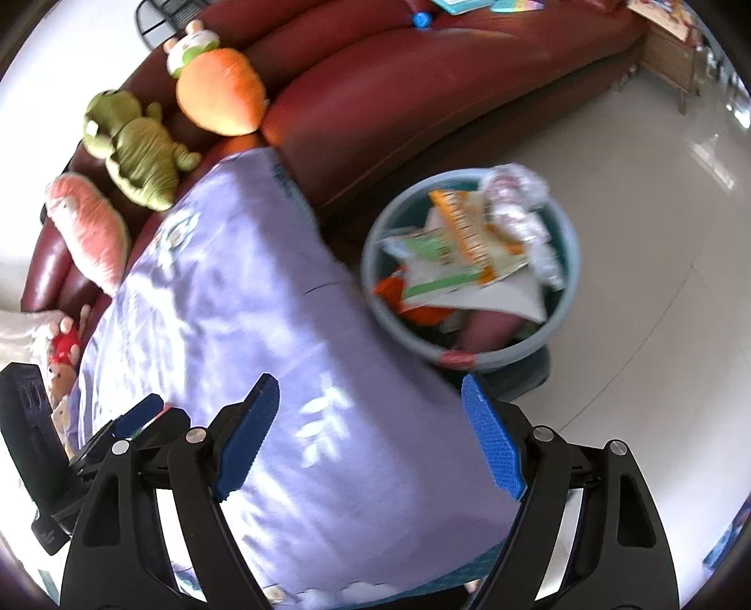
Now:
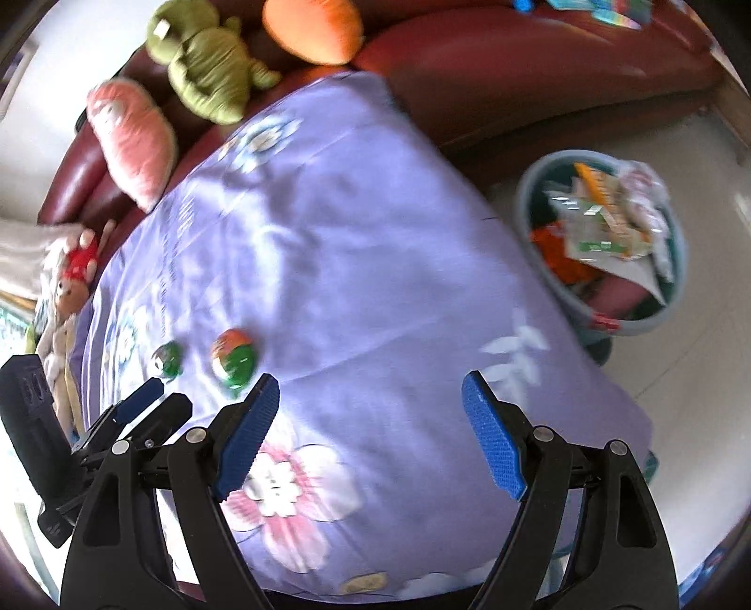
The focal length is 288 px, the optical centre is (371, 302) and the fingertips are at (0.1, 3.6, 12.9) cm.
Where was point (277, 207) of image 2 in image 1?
[179, 304]
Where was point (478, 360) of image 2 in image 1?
[298, 419]
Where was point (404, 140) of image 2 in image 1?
[257, 227]
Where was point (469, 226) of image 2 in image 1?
[290, 303]
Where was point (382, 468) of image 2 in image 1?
[254, 501]
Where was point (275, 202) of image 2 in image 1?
[179, 300]
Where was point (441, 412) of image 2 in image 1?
[279, 459]
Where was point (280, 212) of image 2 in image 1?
[181, 309]
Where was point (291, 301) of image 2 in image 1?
[191, 380]
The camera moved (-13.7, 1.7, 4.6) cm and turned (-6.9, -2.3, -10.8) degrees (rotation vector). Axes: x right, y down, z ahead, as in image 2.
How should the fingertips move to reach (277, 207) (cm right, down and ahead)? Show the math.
In image 1: (179, 304)
Lens distortion: too large to triangulate
Depth ~ 29.2 cm
Right of the camera ~ -10.3 cm
Down from the camera ~ -10.5 cm
Offset = (right, down, depth) - fingertips = (-10.3, -10.5, 29.2) - (0.1, 3.6, 12.9) = (-10.4, -14.1, 16.3) cm
If I closed now, would that point be between the fingertips? no
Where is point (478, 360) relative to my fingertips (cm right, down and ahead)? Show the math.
In image 1: (298, 419)
Lens distortion: too large to triangulate
Depth ~ 18.3 cm
Right of the camera ~ 7.2 cm
Down from the camera ~ 3.9 cm
Offset = (right, down, depth) - fingertips = (7.2, 3.9, 18.3) - (0.1, 3.6, 12.9) = (7.1, 0.3, 5.4) cm
If I closed now, would that point be between the fingertips? no
